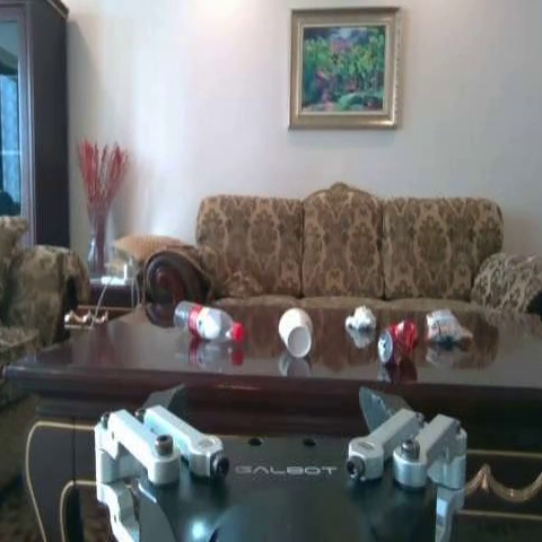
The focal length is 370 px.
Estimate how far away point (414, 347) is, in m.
0.83
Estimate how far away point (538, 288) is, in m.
1.84
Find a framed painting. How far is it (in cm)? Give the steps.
Pixel: (344, 69)
Edge pixels: (290, 67), (400, 67)
Size in the image = 400 - 290 = 110 px
Actual size: about 83.7 cm
Depth = focal length * actual size / size in the image = 370 * 83.7 / 110 = 281.5 cm
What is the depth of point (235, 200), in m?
2.70
